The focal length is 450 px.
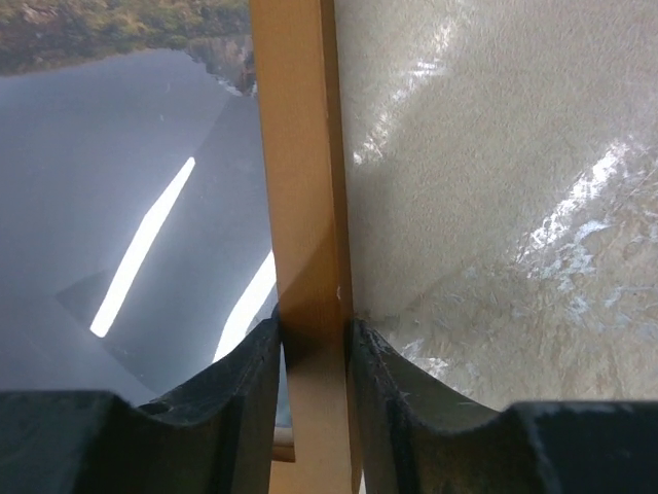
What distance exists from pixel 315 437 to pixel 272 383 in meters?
0.047

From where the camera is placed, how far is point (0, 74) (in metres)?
0.154

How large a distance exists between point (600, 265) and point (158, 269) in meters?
0.144

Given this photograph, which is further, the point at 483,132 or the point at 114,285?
the point at 114,285

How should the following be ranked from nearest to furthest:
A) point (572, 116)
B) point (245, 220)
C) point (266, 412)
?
point (266, 412)
point (572, 116)
point (245, 220)

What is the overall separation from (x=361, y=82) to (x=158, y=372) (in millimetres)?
127

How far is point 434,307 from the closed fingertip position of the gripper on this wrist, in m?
0.040

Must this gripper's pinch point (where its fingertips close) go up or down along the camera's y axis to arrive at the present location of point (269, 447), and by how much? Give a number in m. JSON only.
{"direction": "down", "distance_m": 0.019}

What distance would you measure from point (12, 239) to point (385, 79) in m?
0.150

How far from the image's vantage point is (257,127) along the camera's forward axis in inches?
5.45

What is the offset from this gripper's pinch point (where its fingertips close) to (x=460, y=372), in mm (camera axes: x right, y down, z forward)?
(49, 14, 4)

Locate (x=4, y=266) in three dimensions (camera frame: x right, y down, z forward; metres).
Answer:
(-0.128, 0.007, 0.172)

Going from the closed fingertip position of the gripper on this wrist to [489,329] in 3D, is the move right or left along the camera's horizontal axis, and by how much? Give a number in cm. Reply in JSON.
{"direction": "right", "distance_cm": 5.7}

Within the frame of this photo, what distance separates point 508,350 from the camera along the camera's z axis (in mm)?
146

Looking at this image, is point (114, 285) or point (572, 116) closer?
point (572, 116)

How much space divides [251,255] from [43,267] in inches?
3.39

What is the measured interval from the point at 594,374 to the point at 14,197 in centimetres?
21.2

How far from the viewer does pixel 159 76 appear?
0.142 metres

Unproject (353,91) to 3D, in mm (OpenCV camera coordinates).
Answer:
(7, -47, 136)

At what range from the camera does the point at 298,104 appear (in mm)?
122

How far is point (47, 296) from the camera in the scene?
0.562 ft

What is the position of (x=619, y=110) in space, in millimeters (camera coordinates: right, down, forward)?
(79, -37, 123)

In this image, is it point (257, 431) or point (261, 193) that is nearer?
point (257, 431)

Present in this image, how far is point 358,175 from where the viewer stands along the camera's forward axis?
142 millimetres

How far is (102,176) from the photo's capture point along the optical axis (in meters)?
0.154

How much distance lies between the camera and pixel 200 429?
0.048 meters

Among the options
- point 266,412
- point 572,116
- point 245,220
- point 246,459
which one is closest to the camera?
point 246,459
